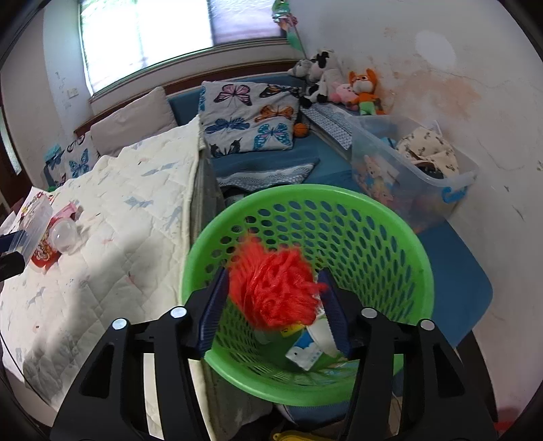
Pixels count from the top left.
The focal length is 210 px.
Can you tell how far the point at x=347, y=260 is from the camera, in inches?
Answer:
13.1 inches.
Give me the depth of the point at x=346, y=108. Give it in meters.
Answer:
0.916 meters.
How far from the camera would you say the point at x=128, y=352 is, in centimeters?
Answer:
4.9 centimeters.
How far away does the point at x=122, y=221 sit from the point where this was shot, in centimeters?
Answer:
29.0 centimeters.
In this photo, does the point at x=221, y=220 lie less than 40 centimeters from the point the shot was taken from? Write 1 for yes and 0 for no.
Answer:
1
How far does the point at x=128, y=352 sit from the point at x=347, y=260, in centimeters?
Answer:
33.6 centimeters.
